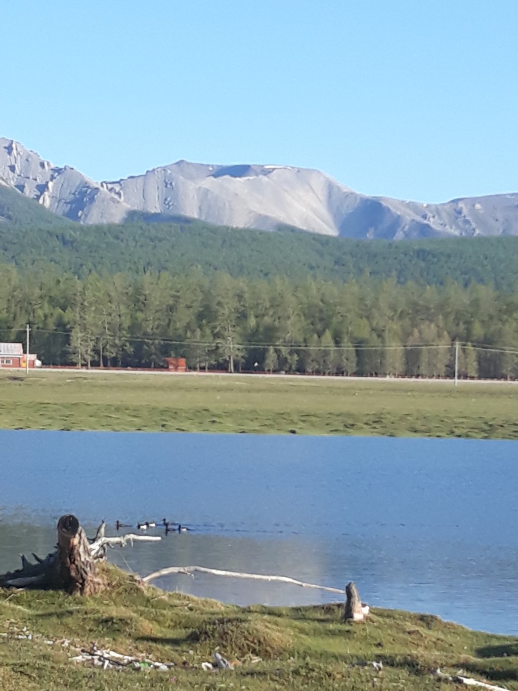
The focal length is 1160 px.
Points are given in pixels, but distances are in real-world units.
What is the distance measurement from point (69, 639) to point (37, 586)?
8.66ft

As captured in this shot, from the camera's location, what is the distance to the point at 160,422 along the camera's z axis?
6044 centimetres

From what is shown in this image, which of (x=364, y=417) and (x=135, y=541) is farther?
(x=364, y=417)

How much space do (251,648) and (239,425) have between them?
4700 centimetres

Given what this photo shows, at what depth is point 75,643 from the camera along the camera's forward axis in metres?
13.5

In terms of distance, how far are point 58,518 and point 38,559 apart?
39.5ft

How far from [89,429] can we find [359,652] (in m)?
43.5

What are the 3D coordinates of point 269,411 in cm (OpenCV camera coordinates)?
(63, 383, 6712)

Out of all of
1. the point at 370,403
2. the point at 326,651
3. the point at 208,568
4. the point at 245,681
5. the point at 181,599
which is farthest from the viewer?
the point at 370,403

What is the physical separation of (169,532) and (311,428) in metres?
35.1

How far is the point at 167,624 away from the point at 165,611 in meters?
0.54

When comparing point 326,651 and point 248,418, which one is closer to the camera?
point 326,651

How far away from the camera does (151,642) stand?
14.0m

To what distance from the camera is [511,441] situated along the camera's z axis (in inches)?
2334

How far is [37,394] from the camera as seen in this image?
74.5 m

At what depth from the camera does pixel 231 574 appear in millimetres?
17547

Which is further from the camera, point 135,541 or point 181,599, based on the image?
point 135,541

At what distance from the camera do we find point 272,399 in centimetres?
7762

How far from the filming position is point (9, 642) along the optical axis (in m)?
12.8

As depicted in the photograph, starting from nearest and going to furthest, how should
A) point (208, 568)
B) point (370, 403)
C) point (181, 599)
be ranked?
point (181, 599) → point (208, 568) → point (370, 403)

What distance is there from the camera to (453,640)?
16.3m

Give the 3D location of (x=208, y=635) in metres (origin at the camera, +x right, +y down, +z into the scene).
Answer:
(-0.62, 3.54, 14.22)

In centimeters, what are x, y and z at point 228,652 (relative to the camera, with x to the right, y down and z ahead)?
(-36, 366, 1385)
